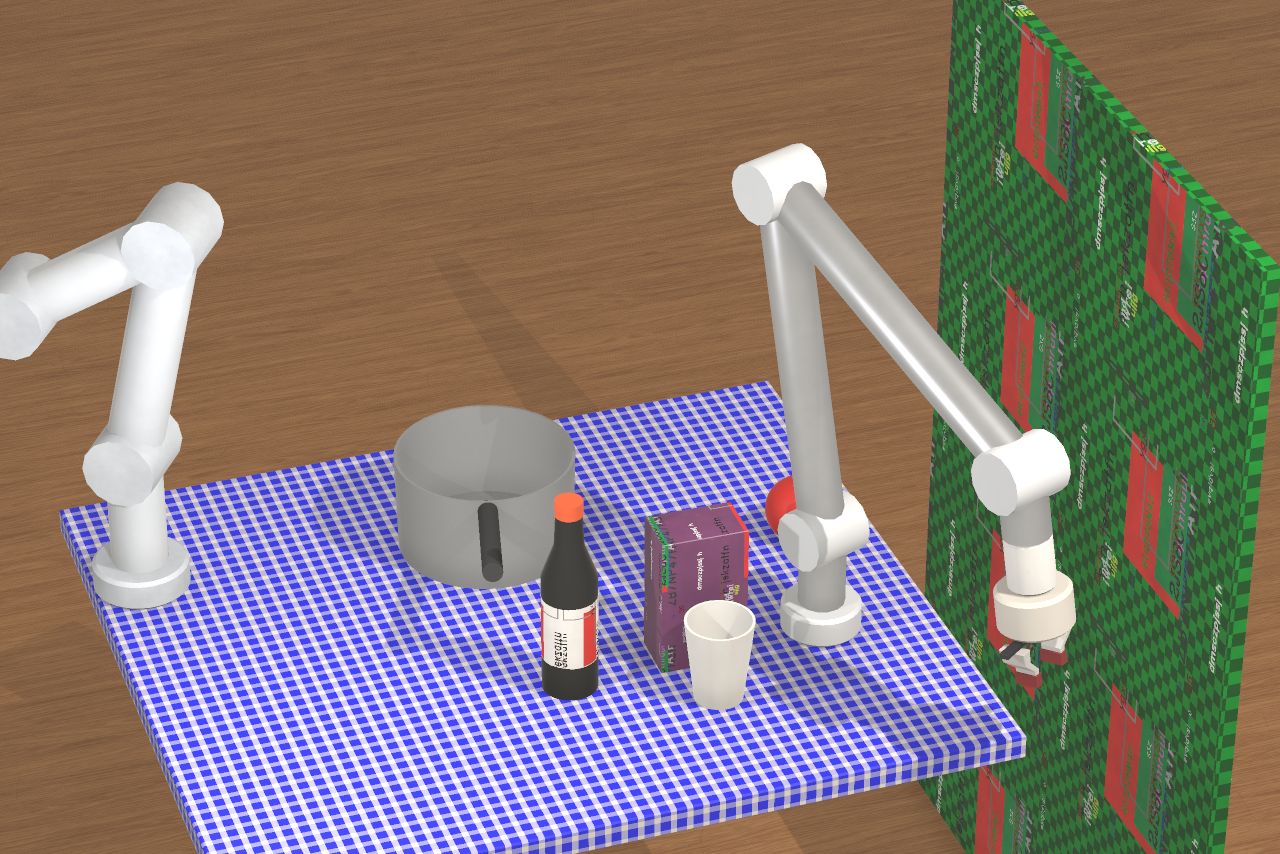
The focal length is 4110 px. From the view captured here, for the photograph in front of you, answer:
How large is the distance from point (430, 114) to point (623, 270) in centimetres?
61.1

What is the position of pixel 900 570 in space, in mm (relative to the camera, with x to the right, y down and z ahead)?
(287, 158, 4526)

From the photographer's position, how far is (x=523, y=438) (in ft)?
15.114

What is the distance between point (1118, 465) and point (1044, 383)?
19.5cm

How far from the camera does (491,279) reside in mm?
6366

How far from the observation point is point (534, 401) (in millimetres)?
6061

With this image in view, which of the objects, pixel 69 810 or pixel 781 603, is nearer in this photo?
pixel 781 603

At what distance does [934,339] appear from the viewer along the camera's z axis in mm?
4099

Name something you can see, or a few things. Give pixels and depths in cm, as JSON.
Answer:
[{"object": "pot", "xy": [481, 494], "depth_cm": 464.6}, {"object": "bottle", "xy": [569, 607], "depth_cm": 425.4}]

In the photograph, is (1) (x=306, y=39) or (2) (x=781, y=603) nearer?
(2) (x=781, y=603)

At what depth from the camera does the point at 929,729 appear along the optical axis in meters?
4.275

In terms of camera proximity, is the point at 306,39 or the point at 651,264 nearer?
the point at 651,264

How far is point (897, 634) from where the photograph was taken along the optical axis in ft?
14.505

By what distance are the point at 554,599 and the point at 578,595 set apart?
0.085ft

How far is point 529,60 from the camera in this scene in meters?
6.998

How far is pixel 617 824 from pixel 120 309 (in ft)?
7.712

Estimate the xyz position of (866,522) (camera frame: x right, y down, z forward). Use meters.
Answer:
(0.240, 0.101, 4.361)

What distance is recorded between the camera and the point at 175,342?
430.1cm
